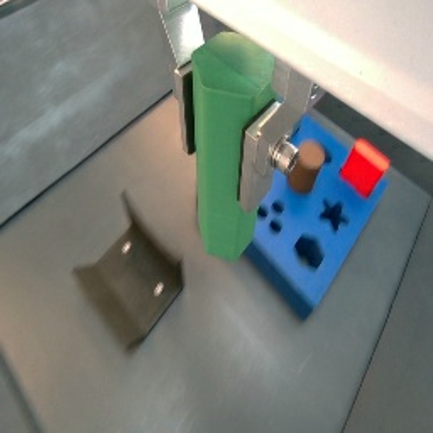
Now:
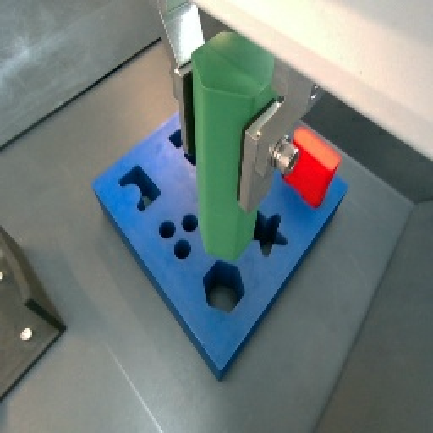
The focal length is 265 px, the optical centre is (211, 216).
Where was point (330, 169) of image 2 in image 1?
[380, 170]
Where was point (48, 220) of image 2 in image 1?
[153, 206]
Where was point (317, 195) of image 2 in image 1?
[369, 189]
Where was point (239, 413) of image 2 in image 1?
[319, 342]
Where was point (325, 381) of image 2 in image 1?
[377, 321]
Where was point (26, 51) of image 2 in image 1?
[120, 68]
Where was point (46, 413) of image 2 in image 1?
[182, 345]
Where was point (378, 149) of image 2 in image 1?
[405, 155]
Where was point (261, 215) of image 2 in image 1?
[328, 201]
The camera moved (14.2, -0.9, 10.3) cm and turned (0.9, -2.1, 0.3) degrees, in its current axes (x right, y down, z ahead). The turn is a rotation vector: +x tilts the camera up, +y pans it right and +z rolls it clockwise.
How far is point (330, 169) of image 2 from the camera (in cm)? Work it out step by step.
Same point in image 1: (380, 170)
Lens distortion: small, but non-square pixels can throw off triangulation
Depth ≈ 27.1 cm
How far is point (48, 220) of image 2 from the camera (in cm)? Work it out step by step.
Same point in image 1: (153, 206)
Lens distortion: small
Corrected for the turn = (153, 206) rotated by (-0.9, 2.1, -0.3) degrees = (163, 211)
Parallax in x = 163 - 48 = 115 px
Pixels from centre = 163 - 211 = -48 px
Depth = (focal length × move right - pixels from centre × move ahead) / parallax = (265 × 14.2 - (-48) × 10.3) / 115 = (3763 - (-494.4)) / 115 = 4257.4 / 115 = 37.0 cm
